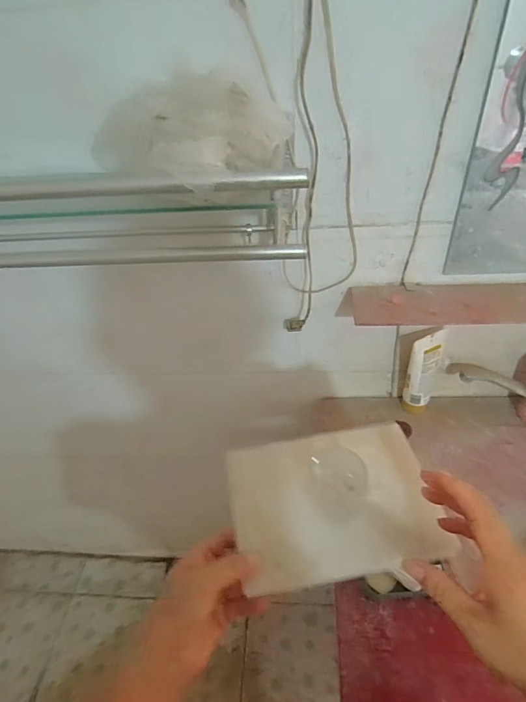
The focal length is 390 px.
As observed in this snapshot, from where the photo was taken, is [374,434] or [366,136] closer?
[374,434]

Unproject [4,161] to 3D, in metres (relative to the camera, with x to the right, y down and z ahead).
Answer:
(-0.383, -0.280, 0.579)

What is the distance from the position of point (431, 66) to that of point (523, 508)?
0.730 meters

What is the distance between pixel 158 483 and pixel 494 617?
49.52 inches

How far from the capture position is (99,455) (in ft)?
4.097

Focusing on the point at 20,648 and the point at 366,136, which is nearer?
the point at 366,136

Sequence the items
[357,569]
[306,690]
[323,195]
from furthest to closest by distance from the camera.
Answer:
1. [306,690]
2. [323,195]
3. [357,569]

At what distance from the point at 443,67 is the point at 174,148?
33.8 cm

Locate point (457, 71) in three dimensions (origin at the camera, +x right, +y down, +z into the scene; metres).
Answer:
(0.232, -0.332, 0.464)

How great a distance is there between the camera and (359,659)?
1.625 ft

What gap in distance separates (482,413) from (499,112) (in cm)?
153.4

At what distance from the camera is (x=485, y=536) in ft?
0.907

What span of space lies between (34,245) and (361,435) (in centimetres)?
64.4

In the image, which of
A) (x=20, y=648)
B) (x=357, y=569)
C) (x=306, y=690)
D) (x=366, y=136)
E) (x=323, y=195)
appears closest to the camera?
(x=357, y=569)

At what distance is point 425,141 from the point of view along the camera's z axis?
51.7 cm

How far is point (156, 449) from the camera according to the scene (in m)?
1.364

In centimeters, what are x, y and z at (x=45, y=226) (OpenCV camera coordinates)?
(-36.9, -21.2, 66.4)

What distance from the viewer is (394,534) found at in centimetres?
36.7

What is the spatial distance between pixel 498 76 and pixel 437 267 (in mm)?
1640

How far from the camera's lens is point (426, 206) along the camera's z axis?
0.568 metres

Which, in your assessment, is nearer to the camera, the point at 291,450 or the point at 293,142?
the point at 291,450

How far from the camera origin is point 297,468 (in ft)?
1.312

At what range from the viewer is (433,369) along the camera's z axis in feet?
2.307
